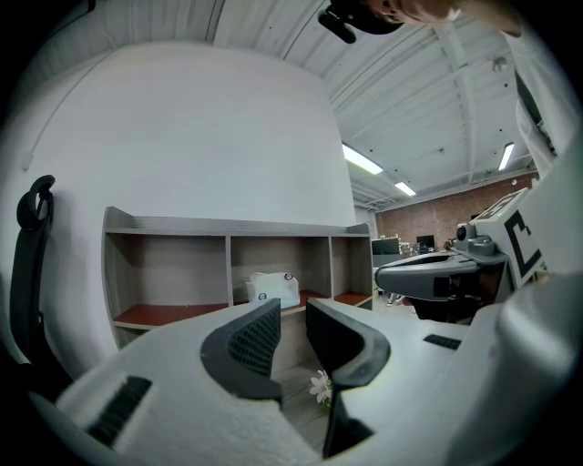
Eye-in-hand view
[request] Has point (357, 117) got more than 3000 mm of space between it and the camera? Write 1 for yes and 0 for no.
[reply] 0
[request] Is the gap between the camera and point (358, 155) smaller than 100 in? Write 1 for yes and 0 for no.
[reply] 1
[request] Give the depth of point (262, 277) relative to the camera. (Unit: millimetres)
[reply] Approximately 358 mm.
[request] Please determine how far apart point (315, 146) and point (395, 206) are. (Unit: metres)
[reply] Around 4.886 m.
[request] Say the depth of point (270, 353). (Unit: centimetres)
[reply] Close to 9.0 cm.
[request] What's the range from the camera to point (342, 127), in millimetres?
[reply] Approximately 1637 mm.
